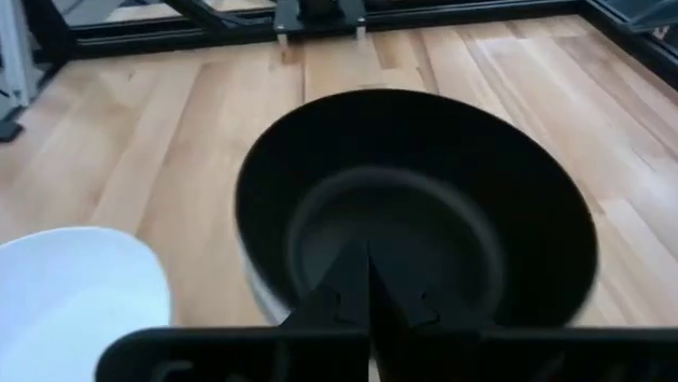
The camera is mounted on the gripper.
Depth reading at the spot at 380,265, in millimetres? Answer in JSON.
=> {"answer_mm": 85}
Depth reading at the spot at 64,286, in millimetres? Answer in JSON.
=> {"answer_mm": 225}
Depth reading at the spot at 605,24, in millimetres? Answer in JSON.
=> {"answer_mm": 477}
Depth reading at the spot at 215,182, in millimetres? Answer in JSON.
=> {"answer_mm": 314}
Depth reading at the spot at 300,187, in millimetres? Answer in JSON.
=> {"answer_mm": 218}
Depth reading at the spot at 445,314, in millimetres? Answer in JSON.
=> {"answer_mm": 62}
